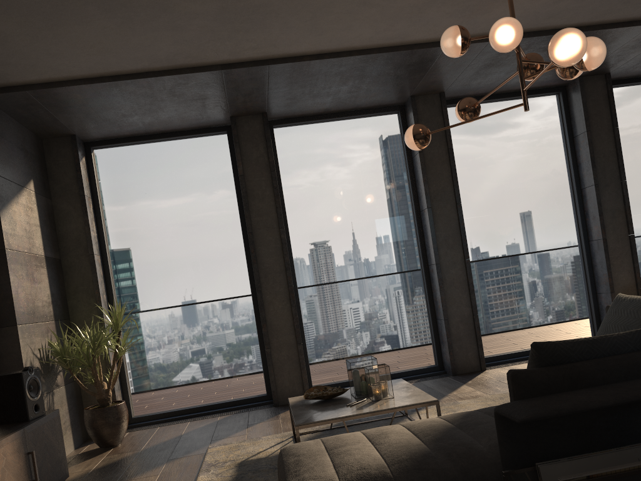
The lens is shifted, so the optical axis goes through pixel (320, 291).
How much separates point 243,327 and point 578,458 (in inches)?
169

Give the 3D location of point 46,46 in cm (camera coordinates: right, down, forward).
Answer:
(-188, -168, 379)

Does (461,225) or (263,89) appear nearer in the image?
(263,89)

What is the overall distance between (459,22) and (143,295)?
396 cm

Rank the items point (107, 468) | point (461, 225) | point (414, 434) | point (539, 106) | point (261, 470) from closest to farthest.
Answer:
point (414, 434), point (261, 470), point (107, 468), point (461, 225), point (539, 106)

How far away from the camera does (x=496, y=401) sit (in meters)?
4.46

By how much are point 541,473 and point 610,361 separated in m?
0.56

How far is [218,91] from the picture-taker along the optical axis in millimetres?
4929

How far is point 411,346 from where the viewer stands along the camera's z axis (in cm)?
614

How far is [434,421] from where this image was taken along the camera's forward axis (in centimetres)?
280

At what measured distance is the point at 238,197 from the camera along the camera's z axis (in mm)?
5907

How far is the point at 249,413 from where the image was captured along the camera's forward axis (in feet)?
18.1

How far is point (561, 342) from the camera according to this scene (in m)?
2.28

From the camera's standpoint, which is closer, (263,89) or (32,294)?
(32,294)

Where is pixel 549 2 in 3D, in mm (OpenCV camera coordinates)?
(1776, -2236, 4280)

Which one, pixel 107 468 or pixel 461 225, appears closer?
pixel 107 468

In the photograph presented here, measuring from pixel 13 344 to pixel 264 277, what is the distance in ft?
7.73

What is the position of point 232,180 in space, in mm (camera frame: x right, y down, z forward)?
(-946, -1188, 5946)

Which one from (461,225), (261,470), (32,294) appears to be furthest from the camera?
(461,225)

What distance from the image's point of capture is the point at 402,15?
4127 millimetres

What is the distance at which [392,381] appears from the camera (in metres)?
4.39

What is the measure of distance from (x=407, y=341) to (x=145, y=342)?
9.28 ft

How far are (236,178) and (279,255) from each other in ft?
3.20
